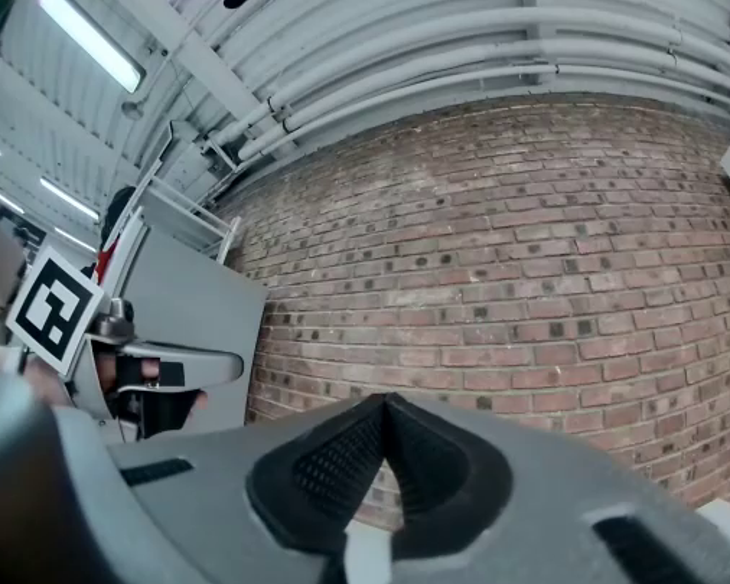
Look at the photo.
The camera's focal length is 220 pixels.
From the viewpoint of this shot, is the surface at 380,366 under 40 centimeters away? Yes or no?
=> No.
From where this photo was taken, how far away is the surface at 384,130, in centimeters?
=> 105.8
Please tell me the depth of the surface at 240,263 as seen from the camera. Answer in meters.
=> 1.217
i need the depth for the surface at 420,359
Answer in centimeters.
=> 57.4
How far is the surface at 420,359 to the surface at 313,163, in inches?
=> 51.3
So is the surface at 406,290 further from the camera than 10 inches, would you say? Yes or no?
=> Yes.
